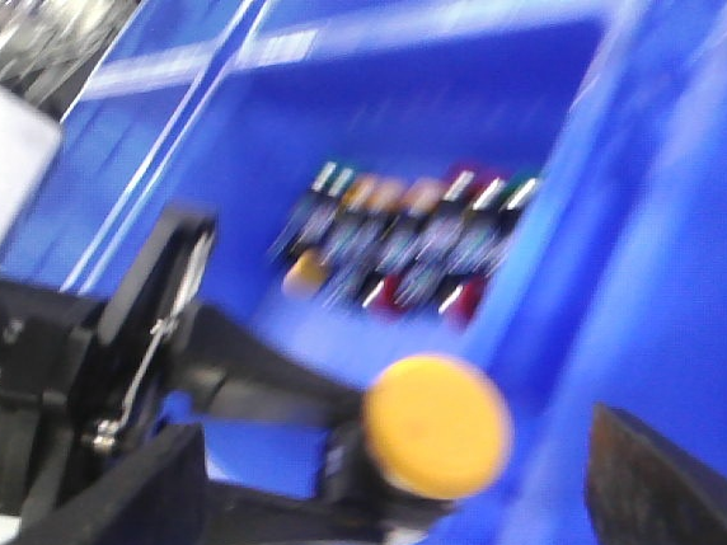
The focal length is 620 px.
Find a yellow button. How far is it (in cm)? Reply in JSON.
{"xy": [436, 418], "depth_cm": 17.2}
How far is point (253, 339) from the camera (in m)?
0.191
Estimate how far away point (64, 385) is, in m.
0.166
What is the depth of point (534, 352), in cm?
23.5
